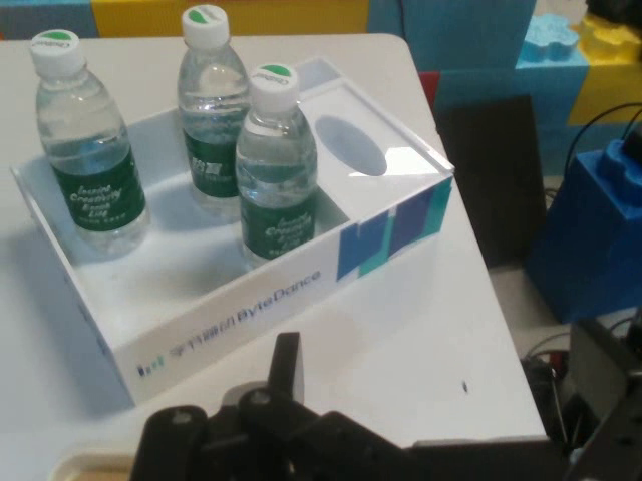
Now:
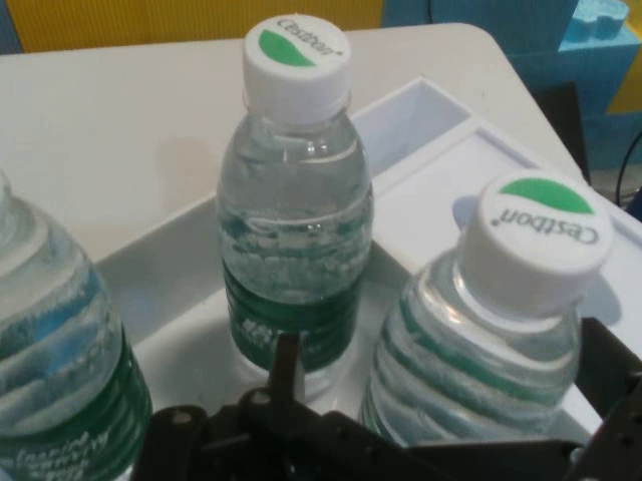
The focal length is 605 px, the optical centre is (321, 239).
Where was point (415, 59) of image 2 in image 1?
[351, 53]
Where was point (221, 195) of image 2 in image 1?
[179, 86]
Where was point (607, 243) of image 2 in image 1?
[292, 89]
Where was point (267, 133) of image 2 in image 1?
[194, 54]
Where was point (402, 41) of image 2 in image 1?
[345, 41]
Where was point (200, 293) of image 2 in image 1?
[181, 165]
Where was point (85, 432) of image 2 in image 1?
[109, 185]
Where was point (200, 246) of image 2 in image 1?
[180, 132]
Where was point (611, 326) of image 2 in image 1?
[377, 178]
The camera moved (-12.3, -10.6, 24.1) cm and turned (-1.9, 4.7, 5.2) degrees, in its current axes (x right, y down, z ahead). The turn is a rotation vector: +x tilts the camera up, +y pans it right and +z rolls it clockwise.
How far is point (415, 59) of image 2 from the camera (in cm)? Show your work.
Same point in image 1: (351, 53)
Lens distortion: small
With the camera's turn undone = (351, 53) rotated by (1.9, -4.7, -5.2) degrees = (283, 31)
Disparity in x = 283 − 415 = -132 px
Pixels from centre = 283 − 321 = -38 px
Depth = (focal length × move right − pixels from centre × move ahead) ÷ disparity = (605 × (-12.3) − (-38) × 24.1) ÷ (-132) = (-7441.5 − (-915.8)) ÷ (-132) = -6525.7 ÷ (-132) = 49.4 cm
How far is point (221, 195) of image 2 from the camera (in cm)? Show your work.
Same point in image 1: (179, 86)
Lens distortion: small
With the camera's turn undone = (179, 86) rotated by (1.9, -4.7, -5.2) degrees = (109, 77)
Disparity in y = 77 − 195 = -118 px
Pixels from centre = 77 − 239 = -162 px
Depth = (focal length × move down − pixels from centre × move ahead) ÷ disparity = (605 × (-10.6) − (-162) × 24.1) ÷ (-118) = (-6413 − (-3904.2)) ÷ (-118) = -2508.8 ÷ (-118) = 21.3 cm
